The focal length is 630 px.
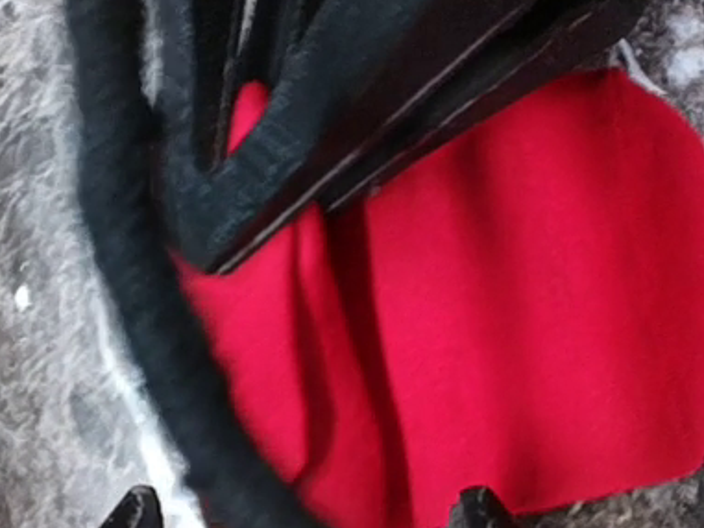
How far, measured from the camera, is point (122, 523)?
0.214 ft

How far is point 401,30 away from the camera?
63 mm

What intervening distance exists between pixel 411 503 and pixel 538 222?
55mm

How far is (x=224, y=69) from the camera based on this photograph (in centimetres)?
9.4

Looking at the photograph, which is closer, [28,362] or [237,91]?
[237,91]

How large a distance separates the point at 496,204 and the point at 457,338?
0.025 metres

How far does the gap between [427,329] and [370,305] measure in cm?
1.1

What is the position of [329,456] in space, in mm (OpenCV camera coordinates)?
(-3, 30, 95)

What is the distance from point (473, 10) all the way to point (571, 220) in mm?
58

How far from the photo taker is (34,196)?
12.9 centimetres

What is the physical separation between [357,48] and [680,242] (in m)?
0.075

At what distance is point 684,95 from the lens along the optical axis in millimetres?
118

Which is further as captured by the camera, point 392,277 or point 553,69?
point 392,277

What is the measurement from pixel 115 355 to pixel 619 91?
11.3 centimetres

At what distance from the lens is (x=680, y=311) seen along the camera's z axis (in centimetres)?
10.8

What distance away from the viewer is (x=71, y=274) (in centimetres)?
12.5

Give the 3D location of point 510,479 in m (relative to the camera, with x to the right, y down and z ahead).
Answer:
(0.029, 0.038, 0.107)

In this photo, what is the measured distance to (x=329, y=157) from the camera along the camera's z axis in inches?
3.29

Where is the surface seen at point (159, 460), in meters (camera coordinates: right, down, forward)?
(-0.038, 0.039, 0.118)

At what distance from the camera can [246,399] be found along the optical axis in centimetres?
9.3
